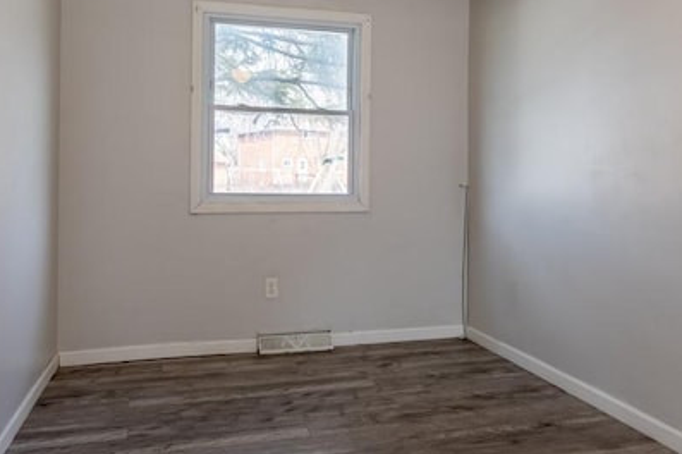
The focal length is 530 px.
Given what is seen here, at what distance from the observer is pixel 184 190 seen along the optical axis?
3216 millimetres

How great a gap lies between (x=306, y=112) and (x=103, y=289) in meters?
1.63

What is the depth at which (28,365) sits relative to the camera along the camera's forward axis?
247 centimetres

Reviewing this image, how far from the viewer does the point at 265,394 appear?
2761mm

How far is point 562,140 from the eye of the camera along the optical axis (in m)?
2.78

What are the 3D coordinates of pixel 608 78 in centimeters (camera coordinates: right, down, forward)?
(125, -70, 244)

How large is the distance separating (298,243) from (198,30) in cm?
145

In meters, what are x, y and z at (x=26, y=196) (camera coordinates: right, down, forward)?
(-1.40, -0.14, 2.35)

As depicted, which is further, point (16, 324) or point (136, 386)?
point (136, 386)

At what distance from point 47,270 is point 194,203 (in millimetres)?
860

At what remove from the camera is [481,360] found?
131 inches

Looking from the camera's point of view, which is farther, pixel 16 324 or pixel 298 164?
pixel 298 164

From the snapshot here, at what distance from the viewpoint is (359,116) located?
3.45 metres

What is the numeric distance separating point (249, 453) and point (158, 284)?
139 cm

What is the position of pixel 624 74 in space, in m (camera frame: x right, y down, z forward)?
(1.27, -0.69, 2.35)

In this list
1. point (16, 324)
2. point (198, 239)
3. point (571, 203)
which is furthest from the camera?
point (198, 239)

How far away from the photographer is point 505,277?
3.34m

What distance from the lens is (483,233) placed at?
11.7ft

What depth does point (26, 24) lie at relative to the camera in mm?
2246

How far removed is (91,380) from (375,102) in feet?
7.63

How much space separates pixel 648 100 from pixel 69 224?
3.04 metres

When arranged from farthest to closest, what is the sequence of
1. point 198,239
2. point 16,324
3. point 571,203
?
point 198,239, point 571,203, point 16,324

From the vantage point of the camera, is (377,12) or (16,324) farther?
(377,12)
